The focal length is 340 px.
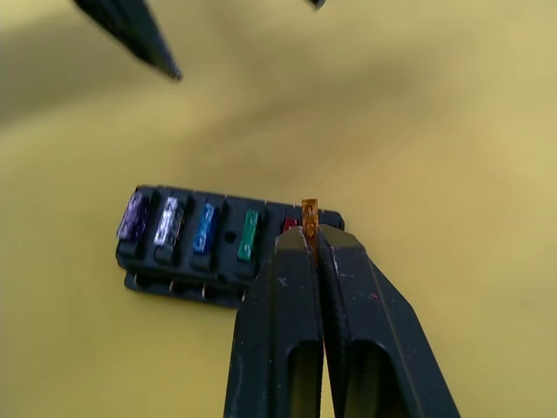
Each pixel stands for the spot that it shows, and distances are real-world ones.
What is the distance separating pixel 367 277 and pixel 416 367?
18 millimetres

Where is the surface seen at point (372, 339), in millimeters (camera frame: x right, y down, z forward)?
(16, 23, 58)

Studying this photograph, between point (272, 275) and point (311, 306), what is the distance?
11 millimetres

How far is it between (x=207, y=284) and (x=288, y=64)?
139 mm

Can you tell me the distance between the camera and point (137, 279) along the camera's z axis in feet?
0.494

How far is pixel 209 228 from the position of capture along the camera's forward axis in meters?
0.145

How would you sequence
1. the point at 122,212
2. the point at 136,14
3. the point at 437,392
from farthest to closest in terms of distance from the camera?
1. the point at 122,212
2. the point at 136,14
3. the point at 437,392

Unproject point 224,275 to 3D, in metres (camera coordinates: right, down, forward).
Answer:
(-0.023, 0.029, 0.144)

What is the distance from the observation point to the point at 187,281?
0.148 metres

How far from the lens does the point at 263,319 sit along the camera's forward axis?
62 millimetres

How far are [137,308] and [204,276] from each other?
43mm

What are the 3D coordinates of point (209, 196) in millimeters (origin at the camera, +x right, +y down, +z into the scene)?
(-32, -5, 156)

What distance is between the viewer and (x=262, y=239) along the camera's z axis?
0.150 metres

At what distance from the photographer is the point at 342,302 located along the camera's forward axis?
0.063 meters

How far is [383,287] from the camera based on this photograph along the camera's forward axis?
6.7cm

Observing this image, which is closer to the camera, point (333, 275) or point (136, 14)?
point (333, 275)

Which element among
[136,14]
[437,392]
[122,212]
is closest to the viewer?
[437,392]

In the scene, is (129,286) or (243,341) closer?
(243,341)

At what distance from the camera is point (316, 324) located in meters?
0.059

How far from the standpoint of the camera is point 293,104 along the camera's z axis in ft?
0.643

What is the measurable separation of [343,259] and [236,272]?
0.079 m

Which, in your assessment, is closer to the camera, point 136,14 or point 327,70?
point 136,14

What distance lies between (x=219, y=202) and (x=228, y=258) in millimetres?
26
